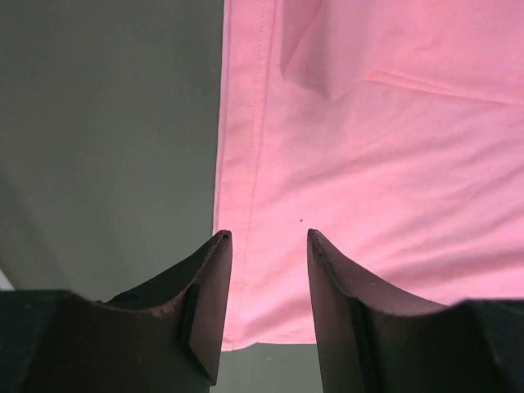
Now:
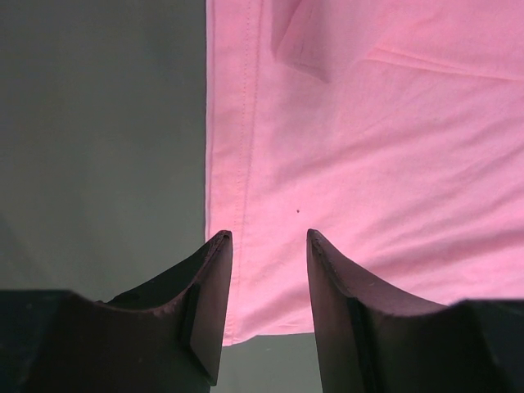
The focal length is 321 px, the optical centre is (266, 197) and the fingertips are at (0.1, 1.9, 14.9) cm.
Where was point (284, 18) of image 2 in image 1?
[292, 40]
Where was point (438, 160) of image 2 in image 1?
[438, 177]
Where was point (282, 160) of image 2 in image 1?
[287, 171]
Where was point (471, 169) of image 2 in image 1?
[470, 187]
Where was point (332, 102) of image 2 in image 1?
[335, 118]
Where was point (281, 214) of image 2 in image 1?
[285, 223]
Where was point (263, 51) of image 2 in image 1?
[272, 70]
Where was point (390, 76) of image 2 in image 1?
[390, 96]
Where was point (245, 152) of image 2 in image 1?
[253, 162]
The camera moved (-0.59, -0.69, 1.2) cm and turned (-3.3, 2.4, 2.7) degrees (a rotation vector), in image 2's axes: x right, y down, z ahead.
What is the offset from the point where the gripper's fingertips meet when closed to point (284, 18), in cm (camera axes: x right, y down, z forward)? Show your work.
Same point in image 1: (292, 40)
Lens distortion: small
Without the rotation = (292, 40) rotated by (3.3, -2.4, -2.7) degrees = (271, 16)
Parallax in x = 271 − 284 = -13 px
Pixels from centre = 271 − 266 = 5 px
Depth = (focal length × move right − pixels from centre × move ahead) ÷ parallax = (321 × (-0.59) − 5 × 1.2) ÷ (-13) = (-189.39 − 6) ÷ (-13) = -195.39 ÷ (-13) = 15.0 cm
Right of the camera = (x − centre x) × depth ÷ focal length = (284 − 266) × 15.0 ÷ 321 = 0.8 cm
Down from the camera = (y − centre y) × depth ÷ focal length = (18 − 197) × 15.0 ÷ 321 = -8.4 cm
From the fingertips = (right, down, depth) − fingertips = (0.8, -8.4, 15.0) − (0.1, 1.9, 14.9) = (0.7, -10.3, 0.1) cm
Between the fingers? no
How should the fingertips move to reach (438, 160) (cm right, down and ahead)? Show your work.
Same point in image 1: (438, 177)
Lens distortion: small
Without the rotation = (438, 177) rotated by (3.3, -2.4, -2.7) degrees = (420, 151)
Parallax in x = 420 − 438 = -18 px
Pixels from centre = 420 − 266 = 154 px
Depth = (focal length × move right − pixels from centre × move ahead) ÷ parallax = (321 × (-0.59) − 154 × 1.2) ÷ (-18) = (-189.39 − 184.8) ÷ (-18) = -374.19 ÷ (-18) = 20.8 cm
Right of the camera ≈ 11.3 cm
Down from the camera ≈ -2.4 cm
From the fingertips = (right, down, depth) − fingertips = (11.3, -2.4, 20.8) − (0.1, 1.9, 14.9) = (11.2, -4.3, 5.9) cm
Between the fingers? no
